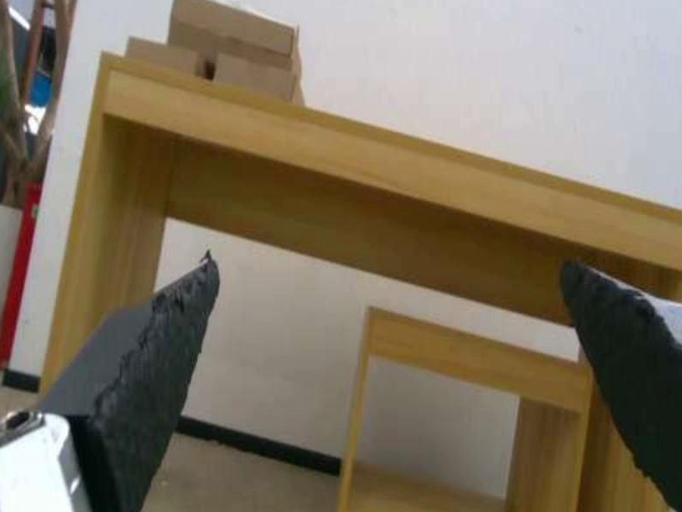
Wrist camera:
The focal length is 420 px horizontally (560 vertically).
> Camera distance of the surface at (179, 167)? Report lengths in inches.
47.0 in
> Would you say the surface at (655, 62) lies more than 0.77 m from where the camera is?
Yes
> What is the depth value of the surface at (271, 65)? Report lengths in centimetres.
98.1 cm
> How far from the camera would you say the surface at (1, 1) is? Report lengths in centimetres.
183.4 cm
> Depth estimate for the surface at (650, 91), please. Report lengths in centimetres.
152.1 cm
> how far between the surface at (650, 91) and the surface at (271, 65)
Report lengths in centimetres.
143.0 cm
